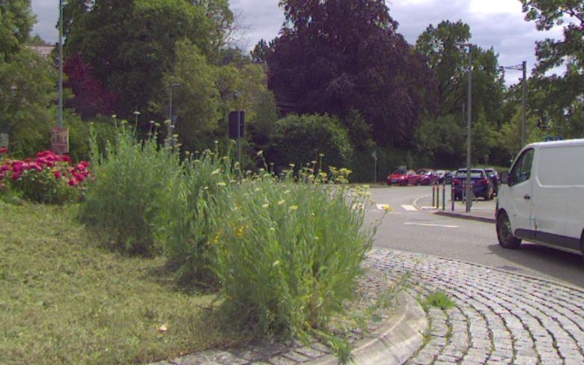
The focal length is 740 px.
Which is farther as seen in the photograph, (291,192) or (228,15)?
(228,15)

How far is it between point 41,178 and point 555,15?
117 ft

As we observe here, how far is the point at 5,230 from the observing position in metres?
6.79

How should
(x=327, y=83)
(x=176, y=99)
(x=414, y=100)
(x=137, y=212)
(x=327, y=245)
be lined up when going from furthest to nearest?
(x=414, y=100), (x=327, y=83), (x=176, y=99), (x=137, y=212), (x=327, y=245)

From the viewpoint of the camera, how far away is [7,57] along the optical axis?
86.8 feet

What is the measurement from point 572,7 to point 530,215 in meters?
28.4

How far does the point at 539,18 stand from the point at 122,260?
120 ft

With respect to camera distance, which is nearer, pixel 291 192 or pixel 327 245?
pixel 327 245

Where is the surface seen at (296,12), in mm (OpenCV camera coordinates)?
(394, -16315, 73265)

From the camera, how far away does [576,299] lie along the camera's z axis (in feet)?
27.7

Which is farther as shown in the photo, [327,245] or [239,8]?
[239,8]

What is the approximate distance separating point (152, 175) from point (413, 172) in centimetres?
6154

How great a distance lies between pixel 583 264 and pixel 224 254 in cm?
766

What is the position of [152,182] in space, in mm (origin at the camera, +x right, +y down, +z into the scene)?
(-1519, -7, 7899)

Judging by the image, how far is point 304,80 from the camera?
73.7 meters

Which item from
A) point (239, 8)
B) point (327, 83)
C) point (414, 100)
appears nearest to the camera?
point (239, 8)

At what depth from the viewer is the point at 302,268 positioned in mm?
6105

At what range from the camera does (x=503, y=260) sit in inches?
457

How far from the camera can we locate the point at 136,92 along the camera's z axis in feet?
163

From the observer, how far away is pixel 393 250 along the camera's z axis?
12372 mm

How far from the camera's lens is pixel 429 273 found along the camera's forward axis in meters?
9.93

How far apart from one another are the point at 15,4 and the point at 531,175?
24.7m

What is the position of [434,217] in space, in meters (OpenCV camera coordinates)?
(3.68, 0.87, 19.77)
